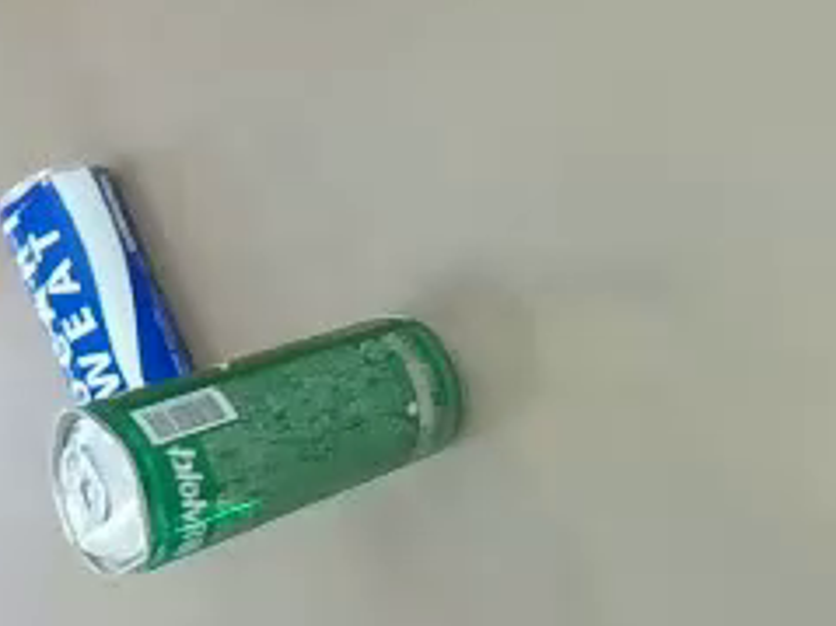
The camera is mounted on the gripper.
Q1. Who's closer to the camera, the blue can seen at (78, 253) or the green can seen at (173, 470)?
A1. Looks like the green can.

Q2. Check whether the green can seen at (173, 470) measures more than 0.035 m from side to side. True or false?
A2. true

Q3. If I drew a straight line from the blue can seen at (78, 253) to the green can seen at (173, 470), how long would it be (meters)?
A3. Looks like 0.196 m.

